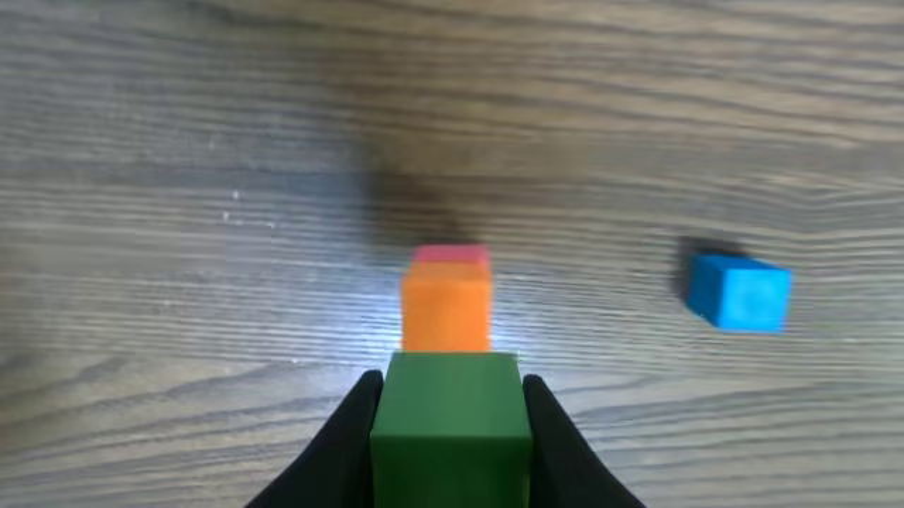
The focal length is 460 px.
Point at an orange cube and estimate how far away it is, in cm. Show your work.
Pixel: (445, 313)
Opposite edges: (403, 306), (490, 306)
Apparent size = 490 − 403 = 87 px
True size ≈ 2.5 cm
Depth = focal length × true size / apparent size = 460 × 2.5 / 87 = 13.2 cm
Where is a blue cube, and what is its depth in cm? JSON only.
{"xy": [739, 294], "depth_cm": 18.4}
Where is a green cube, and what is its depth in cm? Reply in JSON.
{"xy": [452, 407], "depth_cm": 8.0}
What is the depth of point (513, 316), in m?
0.21
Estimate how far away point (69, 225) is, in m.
0.21
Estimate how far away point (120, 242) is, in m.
0.21
